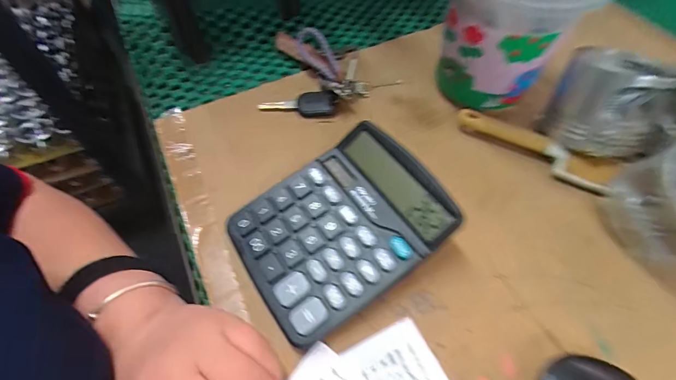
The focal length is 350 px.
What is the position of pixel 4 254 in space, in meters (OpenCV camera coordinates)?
(-0.193, 0.038, 0.200)

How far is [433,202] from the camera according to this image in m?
0.246

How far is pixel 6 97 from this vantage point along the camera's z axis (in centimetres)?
86.9

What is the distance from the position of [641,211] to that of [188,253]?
337 mm

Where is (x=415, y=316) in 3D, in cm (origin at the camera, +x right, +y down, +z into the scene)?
(5.4, 8.8, 23.9)

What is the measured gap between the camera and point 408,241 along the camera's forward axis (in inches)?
9.54

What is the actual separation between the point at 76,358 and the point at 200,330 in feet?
0.248

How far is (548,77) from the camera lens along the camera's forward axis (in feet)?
1.076

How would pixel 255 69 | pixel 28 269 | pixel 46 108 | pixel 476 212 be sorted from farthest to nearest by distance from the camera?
pixel 46 108
pixel 255 69
pixel 476 212
pixel 28 269

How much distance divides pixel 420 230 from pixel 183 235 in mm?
191

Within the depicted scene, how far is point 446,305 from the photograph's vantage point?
24.2cm

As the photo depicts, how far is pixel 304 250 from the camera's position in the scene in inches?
9.79

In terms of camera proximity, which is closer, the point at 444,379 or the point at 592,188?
the point at 444,379

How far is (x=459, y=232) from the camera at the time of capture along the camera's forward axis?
0.267m

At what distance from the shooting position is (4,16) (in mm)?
642

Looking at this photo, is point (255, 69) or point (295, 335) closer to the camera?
point (295, 335)

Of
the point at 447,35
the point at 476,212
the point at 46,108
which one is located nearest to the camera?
the point at 476,212

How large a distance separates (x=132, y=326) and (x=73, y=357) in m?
0.033

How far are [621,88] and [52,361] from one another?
0.421 metres

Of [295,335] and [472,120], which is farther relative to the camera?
[472,120]

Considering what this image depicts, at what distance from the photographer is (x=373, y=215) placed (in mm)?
255

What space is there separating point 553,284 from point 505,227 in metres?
0.051

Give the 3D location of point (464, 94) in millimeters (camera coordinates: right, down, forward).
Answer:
(124, -93, 339)
